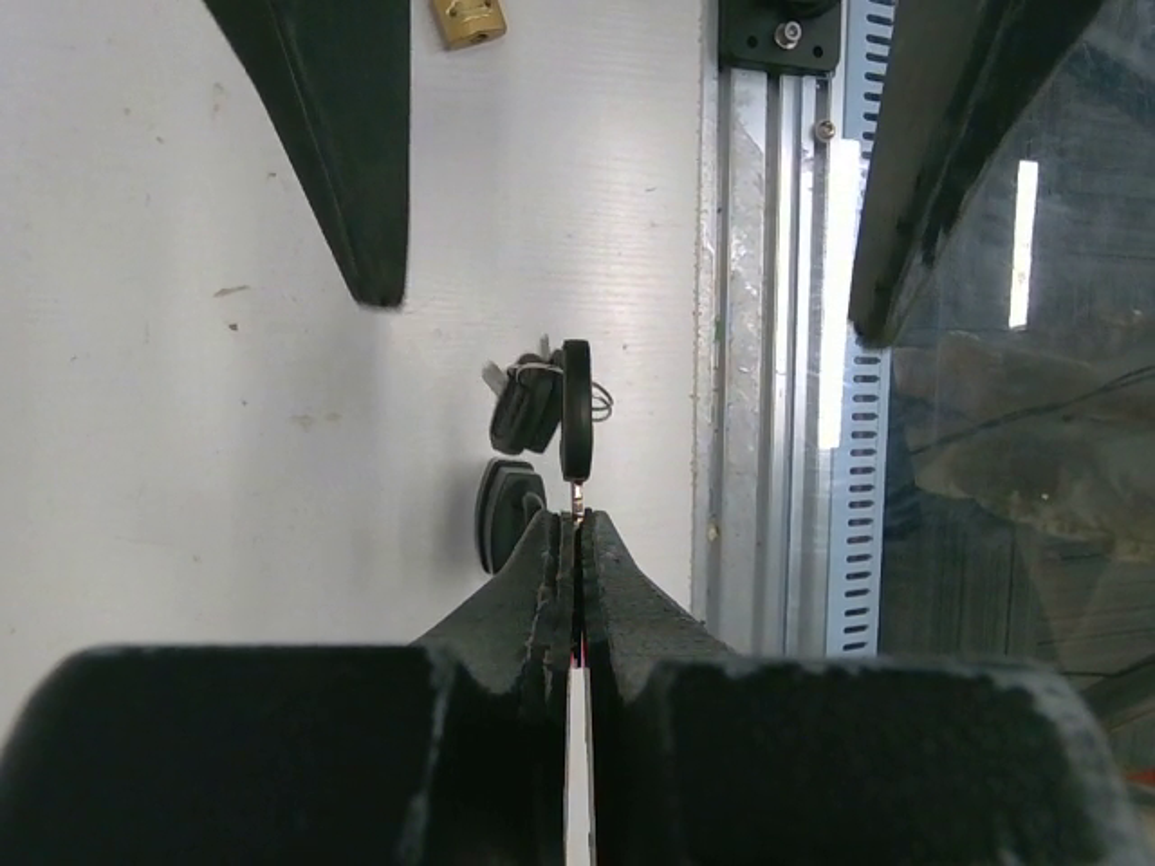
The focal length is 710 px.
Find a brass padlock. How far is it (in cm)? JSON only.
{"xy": [466, 27], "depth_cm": 33.0}
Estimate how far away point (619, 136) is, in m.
0.365
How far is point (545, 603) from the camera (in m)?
0.093
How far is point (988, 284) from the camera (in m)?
0.436
